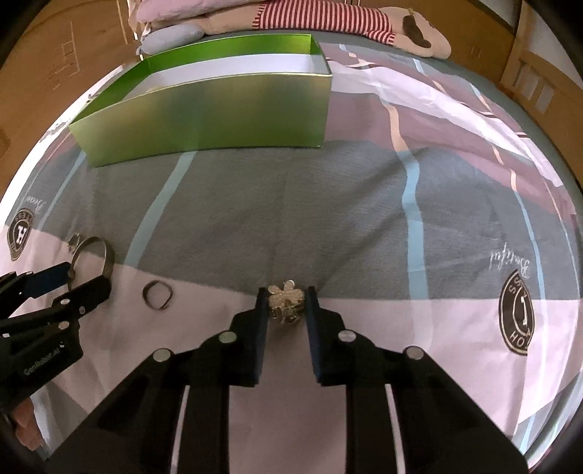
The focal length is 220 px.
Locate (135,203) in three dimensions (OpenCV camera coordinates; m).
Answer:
(-0.133, -0.030, 0.162)

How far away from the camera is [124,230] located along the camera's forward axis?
149 mm

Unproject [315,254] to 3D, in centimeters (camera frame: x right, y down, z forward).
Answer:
(1.7, 1.1, 14.1)

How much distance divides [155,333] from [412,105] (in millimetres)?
391

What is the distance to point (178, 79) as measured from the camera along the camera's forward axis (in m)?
0.263

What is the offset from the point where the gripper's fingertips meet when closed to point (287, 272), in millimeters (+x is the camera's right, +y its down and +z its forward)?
(-1, -15, 6)

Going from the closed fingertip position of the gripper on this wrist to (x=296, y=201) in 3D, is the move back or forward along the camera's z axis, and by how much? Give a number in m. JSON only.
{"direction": "forward", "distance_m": 0.031}

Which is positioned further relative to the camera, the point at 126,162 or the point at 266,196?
the point at 126,162

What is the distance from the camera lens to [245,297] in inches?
5.02

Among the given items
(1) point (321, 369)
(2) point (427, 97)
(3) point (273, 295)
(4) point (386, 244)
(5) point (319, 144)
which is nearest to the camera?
(1) point (321, 369)

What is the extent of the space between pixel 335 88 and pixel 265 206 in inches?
8.84

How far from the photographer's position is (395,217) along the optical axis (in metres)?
0.154

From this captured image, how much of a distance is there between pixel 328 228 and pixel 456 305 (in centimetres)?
11.0

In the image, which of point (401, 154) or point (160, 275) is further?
point (401, 154)

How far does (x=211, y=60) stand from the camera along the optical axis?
0.823ft

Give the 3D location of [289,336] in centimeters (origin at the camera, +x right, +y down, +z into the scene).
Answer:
(0.0, 5.5, 11.6)

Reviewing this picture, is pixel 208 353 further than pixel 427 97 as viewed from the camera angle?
No

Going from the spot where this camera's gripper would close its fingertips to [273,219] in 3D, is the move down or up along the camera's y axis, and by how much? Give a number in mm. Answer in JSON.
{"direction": "up", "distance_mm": 49}

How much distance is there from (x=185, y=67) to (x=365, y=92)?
0.915 ft

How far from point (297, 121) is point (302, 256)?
0.108m

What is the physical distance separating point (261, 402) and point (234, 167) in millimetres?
171

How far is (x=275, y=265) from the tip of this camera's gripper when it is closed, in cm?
2.3

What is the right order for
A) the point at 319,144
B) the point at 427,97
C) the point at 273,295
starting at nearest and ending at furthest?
the point at 273,295 → the point at 319,144 → the point at 427,97

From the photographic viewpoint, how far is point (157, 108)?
0.463 feet

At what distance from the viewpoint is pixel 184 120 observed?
6.16 inches

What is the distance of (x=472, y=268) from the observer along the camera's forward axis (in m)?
0.134

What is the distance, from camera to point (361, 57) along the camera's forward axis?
35.7 centimetres
